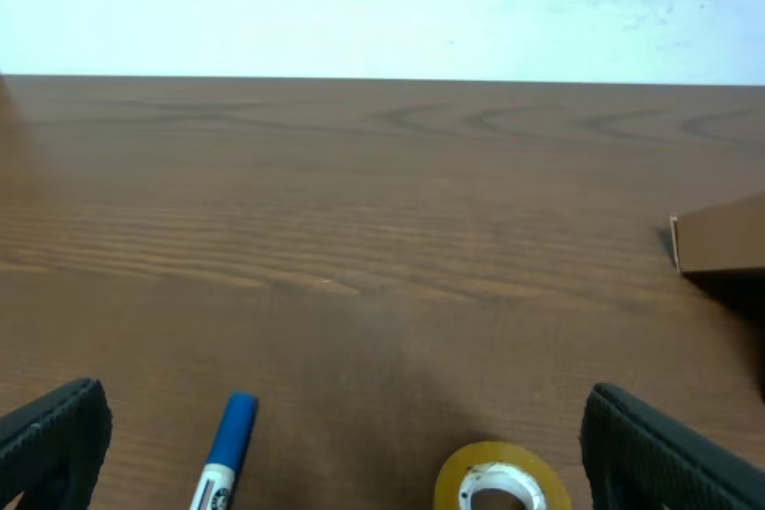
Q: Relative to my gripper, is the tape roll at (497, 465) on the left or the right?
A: Right.
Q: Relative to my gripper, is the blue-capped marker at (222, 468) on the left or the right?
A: Left.
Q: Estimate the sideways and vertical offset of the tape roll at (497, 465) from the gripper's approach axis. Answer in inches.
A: 2.8 in to the right / 4.5 in down.
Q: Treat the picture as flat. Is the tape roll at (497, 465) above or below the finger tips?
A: Below.
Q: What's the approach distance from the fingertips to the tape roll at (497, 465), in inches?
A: 3.2 in.
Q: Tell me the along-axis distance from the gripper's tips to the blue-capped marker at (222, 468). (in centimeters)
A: 8.5 cm.
